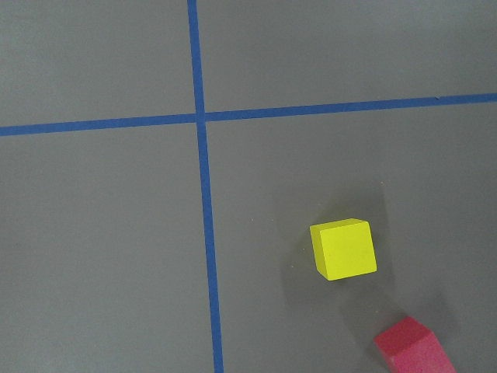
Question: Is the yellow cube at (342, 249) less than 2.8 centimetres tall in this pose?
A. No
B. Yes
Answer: A.

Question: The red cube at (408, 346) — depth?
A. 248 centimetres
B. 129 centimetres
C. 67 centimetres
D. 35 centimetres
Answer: D.

